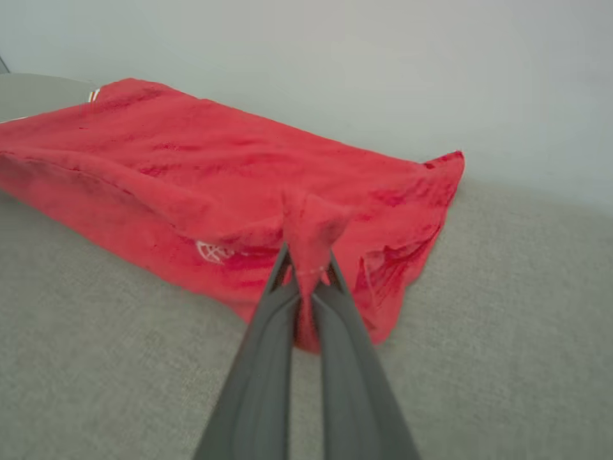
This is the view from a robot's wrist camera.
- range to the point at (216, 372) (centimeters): 17.2
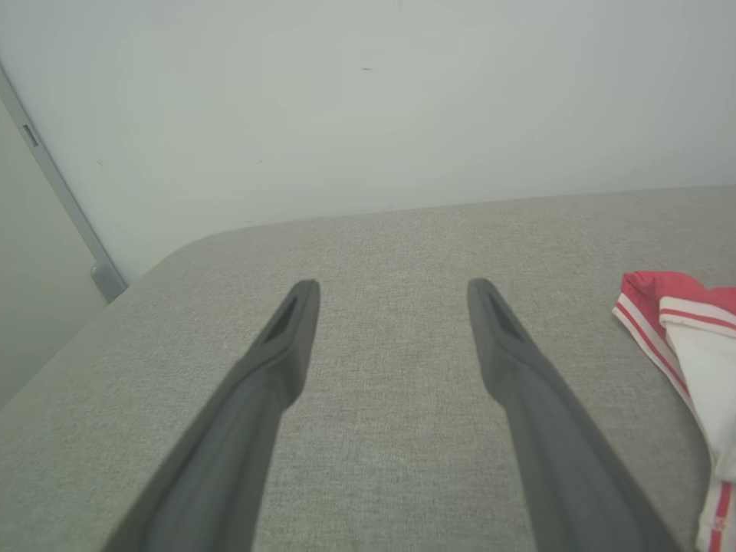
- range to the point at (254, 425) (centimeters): 7.1
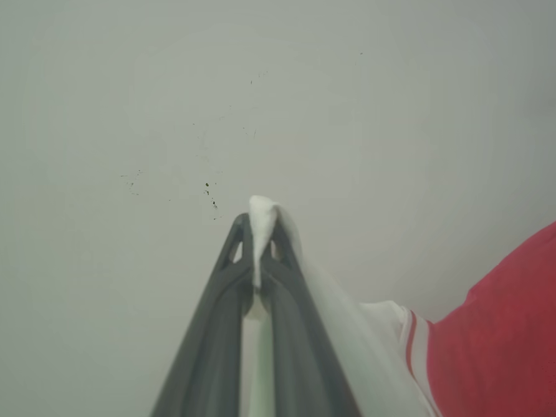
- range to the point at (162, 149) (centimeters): 41.5
